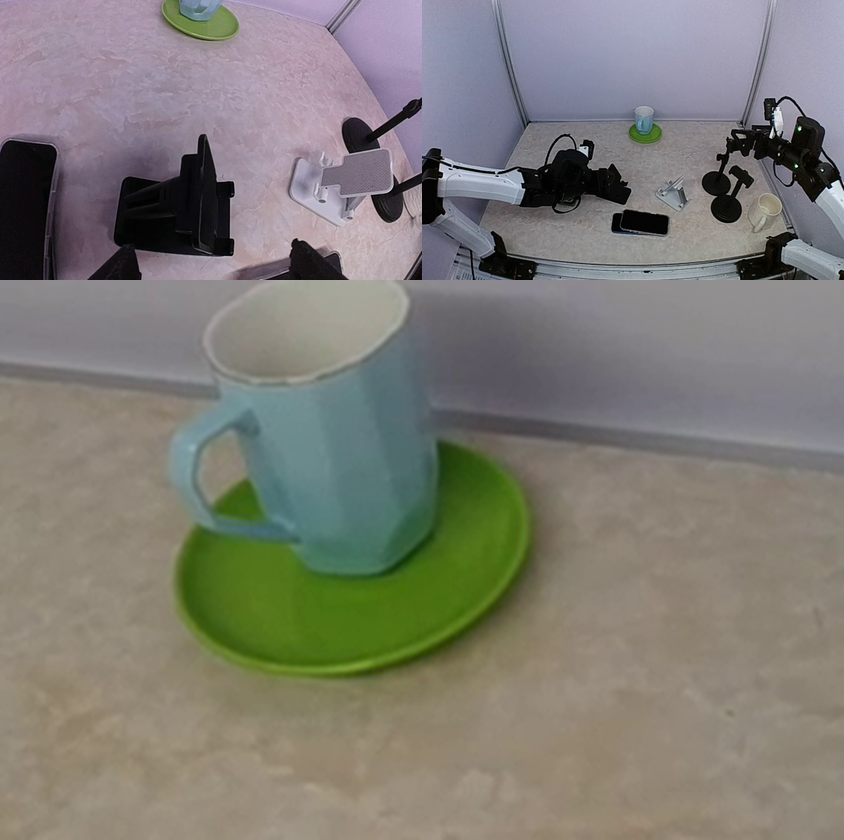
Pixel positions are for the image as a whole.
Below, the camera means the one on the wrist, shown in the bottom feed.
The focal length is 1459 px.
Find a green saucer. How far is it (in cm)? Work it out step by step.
Position in the image: (430, 587)
Endpoints: (195, 631), (532, 517)
Apparent span = sqrt((532 - 195)^2 + (631 - 517)^2) = 356 px
True span: about 14.5 cm
Depth = focal length * true span / apparent span = 1459 * 14.5 / 356 = 59.4 cm
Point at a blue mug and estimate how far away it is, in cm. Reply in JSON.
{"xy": [330, 461], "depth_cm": 55.5}
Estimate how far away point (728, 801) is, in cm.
48.6
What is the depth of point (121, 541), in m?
0.668
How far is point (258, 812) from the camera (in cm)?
52.1
